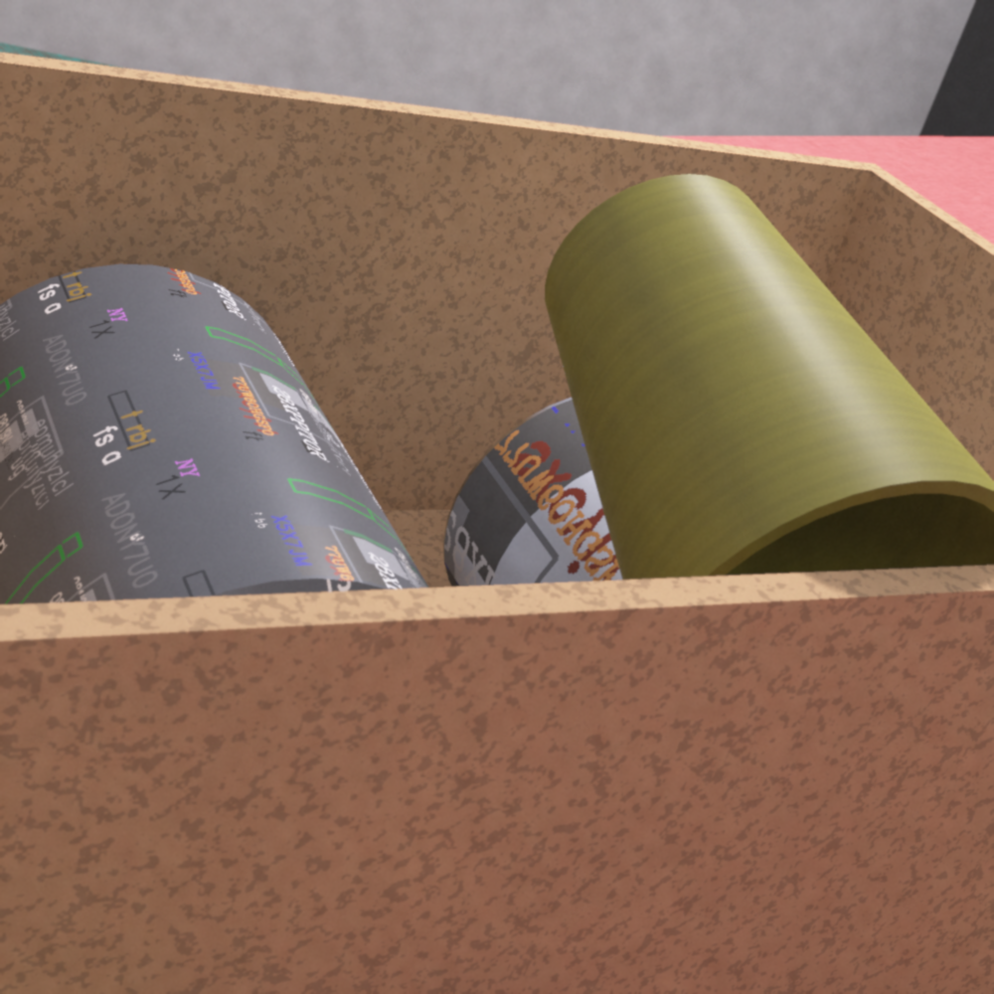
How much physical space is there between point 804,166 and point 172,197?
0.587 feet

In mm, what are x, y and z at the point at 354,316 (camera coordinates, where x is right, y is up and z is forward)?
(-37, 47, 392)

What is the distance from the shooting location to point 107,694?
0.175m

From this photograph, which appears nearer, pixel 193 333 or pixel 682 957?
pixel 682 957

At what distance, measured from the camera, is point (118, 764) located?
7.17 inches

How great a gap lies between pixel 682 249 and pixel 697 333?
0.023 metres

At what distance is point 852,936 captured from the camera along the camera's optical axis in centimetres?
28.1

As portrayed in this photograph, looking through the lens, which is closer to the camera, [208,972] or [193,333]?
[208,972]

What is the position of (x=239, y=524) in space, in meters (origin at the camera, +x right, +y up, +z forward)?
(-0.043, -0.005, 0.254)

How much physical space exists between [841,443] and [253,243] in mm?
182

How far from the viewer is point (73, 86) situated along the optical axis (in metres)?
0.329

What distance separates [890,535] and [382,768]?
126mm

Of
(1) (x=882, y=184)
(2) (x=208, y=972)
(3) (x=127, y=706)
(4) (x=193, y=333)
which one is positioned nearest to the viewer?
(3) (x=127, y=706)

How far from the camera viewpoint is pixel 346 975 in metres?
0.225

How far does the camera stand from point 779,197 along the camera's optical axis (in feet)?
1.400

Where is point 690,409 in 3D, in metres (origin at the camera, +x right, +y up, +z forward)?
(0.032, 0.015, 0.252)

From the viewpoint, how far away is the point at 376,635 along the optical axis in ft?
0.615

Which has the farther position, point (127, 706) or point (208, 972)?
point (208, 972)

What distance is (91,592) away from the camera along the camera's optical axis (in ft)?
0.809

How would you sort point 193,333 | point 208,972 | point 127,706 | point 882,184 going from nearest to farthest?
point 127,706, point 208,972, point 193,333, point 882,184

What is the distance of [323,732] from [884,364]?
0.405 ft

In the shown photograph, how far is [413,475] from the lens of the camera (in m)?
0.430

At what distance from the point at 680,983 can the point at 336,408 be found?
0.635 ft
